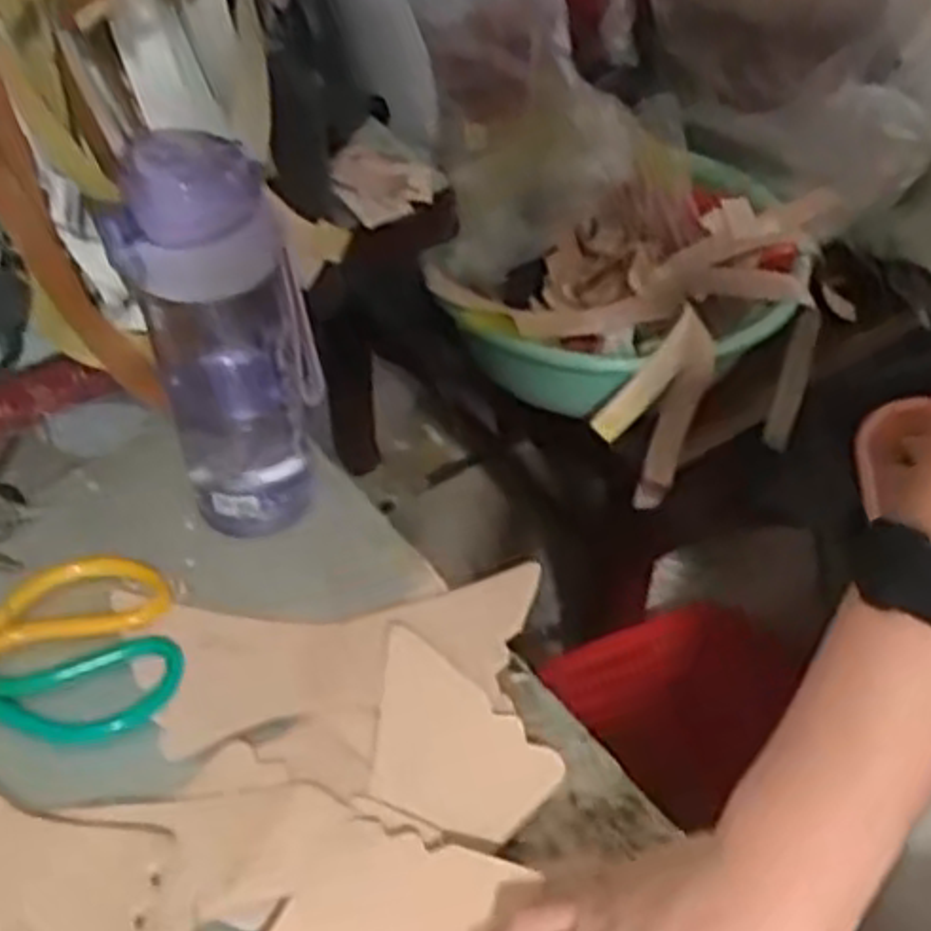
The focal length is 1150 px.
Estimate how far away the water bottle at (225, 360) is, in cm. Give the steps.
Edge pixels: (150, 131), (289, 526)
Real size ≈ 21.2 cm
Size in the image = √((289 − 150)² + (526 − 131)²) = 419 px
Depth = focal length × real size / size in the image = 1150 × 21.2 / 419 = 58.2 cm
